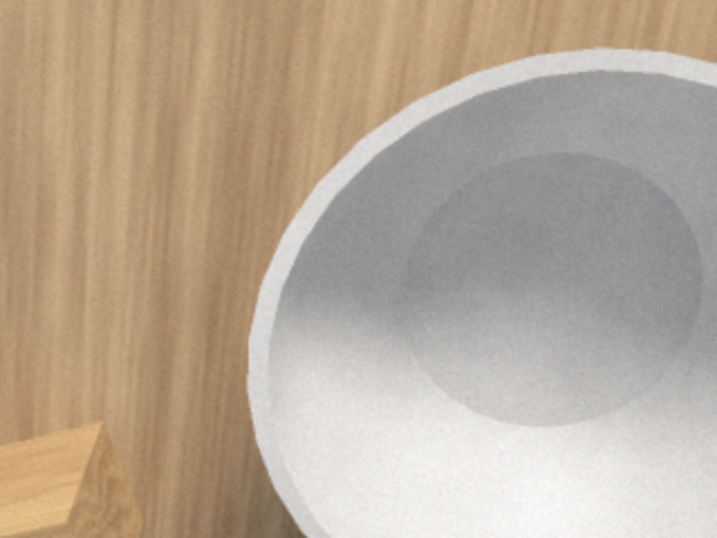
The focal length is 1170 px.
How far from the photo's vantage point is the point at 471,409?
0.704ft

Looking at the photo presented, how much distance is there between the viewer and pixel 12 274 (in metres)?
0.207

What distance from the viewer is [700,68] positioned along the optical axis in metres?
0.159

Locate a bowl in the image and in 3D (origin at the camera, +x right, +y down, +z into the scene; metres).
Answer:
(583, 344), at (0.040, 0.013, 0.209)

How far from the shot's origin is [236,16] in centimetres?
19.0

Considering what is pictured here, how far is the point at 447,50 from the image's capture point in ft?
0.630

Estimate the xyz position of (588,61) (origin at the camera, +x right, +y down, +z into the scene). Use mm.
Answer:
(31, -28, 158)

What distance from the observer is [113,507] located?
0.701 ft

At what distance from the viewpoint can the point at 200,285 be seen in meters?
0.209

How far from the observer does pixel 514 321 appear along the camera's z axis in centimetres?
20.7

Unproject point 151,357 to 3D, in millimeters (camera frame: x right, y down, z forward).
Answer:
(-38, 16, 214)
